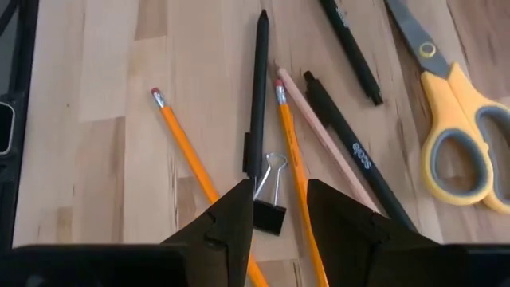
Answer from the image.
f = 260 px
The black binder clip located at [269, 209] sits 0.068 m from the gripper's fingertips.
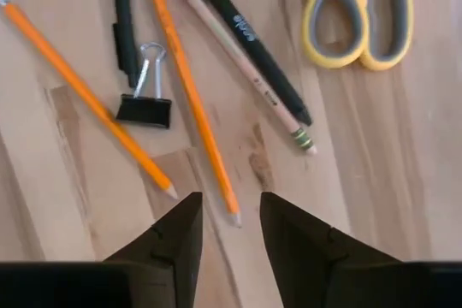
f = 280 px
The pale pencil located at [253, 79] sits 0.095 m from the gripper's fingertips.
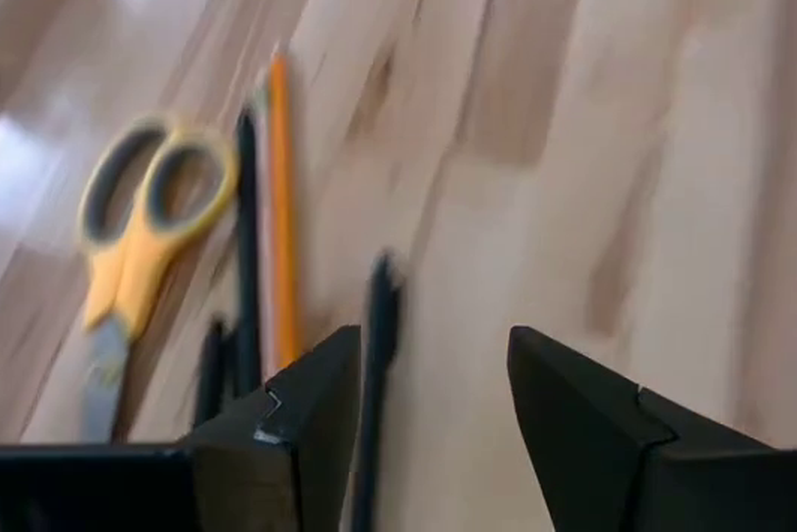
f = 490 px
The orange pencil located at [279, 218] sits 0.126 m from the gripper's fingertips.
